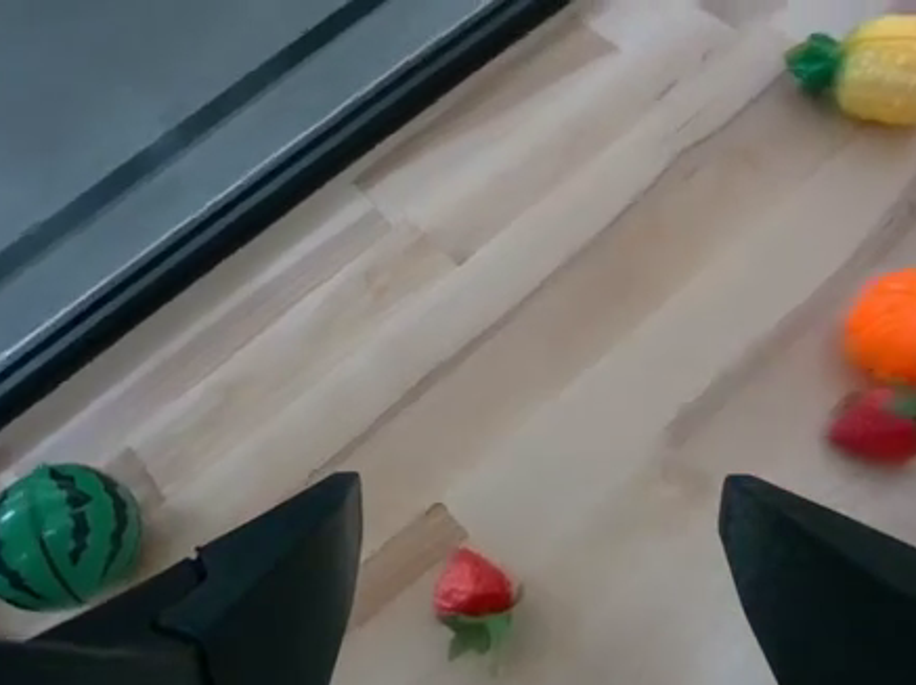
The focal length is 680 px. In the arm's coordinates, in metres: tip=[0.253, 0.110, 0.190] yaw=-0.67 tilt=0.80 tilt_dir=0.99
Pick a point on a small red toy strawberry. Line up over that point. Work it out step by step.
Small red toy strawberry: pixel (887, 426)
Going straight down, the gripper lands at: (549, 628)
Error right in the image ≈ 0.141 m
Error up in the image ≈ 0.072 m
Image right, in the arm's axes = (cos(yaw), sin(yaw)) = (cos(-0.67), sin(-0.67)) = (0.784, -0.621)
Image up, in the arm's axes = (-sin(yaw), cos(yaw)) = (0.621, 0.784)
Move = error right · image right + error up · image up = 0.141 · (0.784, -0.621) + 0.072 · (0.621, 0.784) = (0.155, -0.031) m
New position = tip + move = (0.253, 0.110) + (0.155, -0.031) = (0.408, 0.079) m
Length of the move = √(0.155² + (-0.031)²) = 0.158 m
Already lined up (within 0.02 m)? 0.158 ≥ 0.02, so no
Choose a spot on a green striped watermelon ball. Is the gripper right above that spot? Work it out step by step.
Green striped watermelon ball: pixel (59, 526)
Going straight down, the gripper lands at: (549, 628)
Error right in the image ≈ -0.195 m
Error up in the image ≈ 0.035 m
Image right, in the arm's axes = (cos(yaw), sin(yaw)) = (cos(-0.67), sin(-0.67)) = (0.784, -0.621)
Image up, in the arm's axes = (-sin(yaw), cos(yaw)) = (0.621, 0.784)
Move = error right · image right + error up · image up = -0.195 · (0.784, -0.621) + 0.035 · (0.621, 0.784) = (-0.131, 0.149) m
New position = tip + move = (0.253, 0.110) + (-0.131, 0.149) = (0.122, 0.259) m
Length of the move = √((-0.131)² + 0.149²) = 0.198 m
Lined up (within 0.02 m)? 0.198 ≥ 0.02, so no
